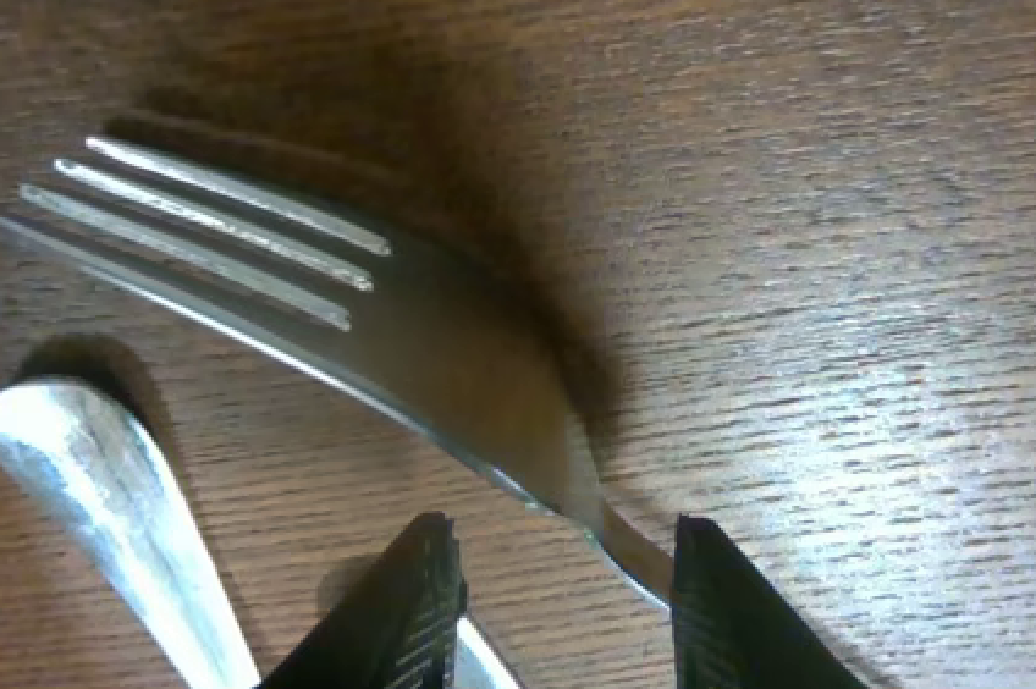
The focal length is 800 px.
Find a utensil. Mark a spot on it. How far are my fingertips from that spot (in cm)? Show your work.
Where the fingertips would meet: pixel (555, 554), depth ≈ 9.5 cm
Utensil: pixel (323, 287), depth ≈ 8.7 cm
Forward = object depth - fingertip depth = 8.7 - 9.5 = -0.8 cm
Right of the fingertips ≈ -2.5 cm
Down from the fingertips ≈ -3.2 cm
Distance = sqrt(forward^2 + right^2 + down^2) = sqrt((-0.8)^2 + (-2.5)^2 + (-3.2)^2) = 4.1 cm
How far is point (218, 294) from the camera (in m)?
0.088
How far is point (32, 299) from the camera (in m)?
0.094
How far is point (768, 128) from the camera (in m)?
0.091
